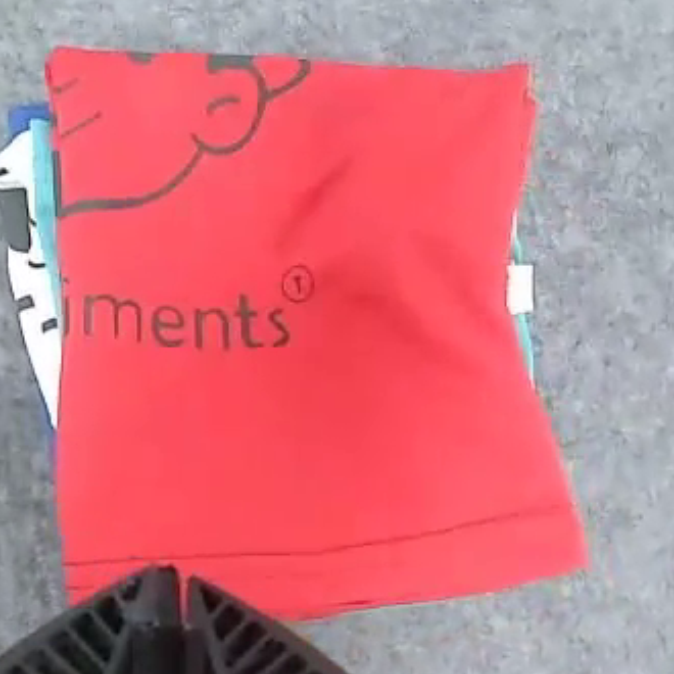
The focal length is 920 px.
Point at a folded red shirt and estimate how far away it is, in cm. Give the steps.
Pixel: (295, 323)
Edges: (253, 58), (318, 616)
Span in the image = √((318 − 253)² + (616 − 58)²) = 562 px
Actual span ≈ 16.6 cm
Depth = focal length × actual span ÷ span in the image = 920 × 16.6 ÷ 562 = 27.2 cm
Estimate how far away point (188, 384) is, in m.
0.261
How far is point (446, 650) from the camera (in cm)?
34.4
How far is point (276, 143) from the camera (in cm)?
27.6
